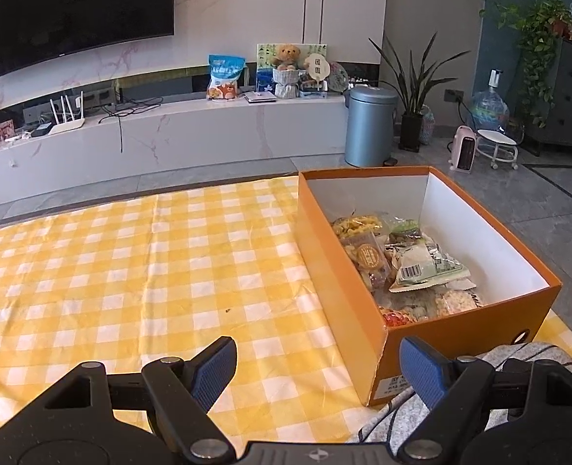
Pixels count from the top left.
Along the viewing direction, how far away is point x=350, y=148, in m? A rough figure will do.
Approximately 1.77 meters.
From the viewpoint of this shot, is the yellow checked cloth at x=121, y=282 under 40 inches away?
Yes.
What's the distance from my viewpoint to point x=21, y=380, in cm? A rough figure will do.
Approximately 31 centimeters.
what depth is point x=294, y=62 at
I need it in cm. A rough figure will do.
Approximately 175 centimeters.
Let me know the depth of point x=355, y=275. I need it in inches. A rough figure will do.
Approximately 12 inches.
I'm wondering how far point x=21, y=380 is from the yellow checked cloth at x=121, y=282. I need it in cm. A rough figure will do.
Approximately 19 centimeters.
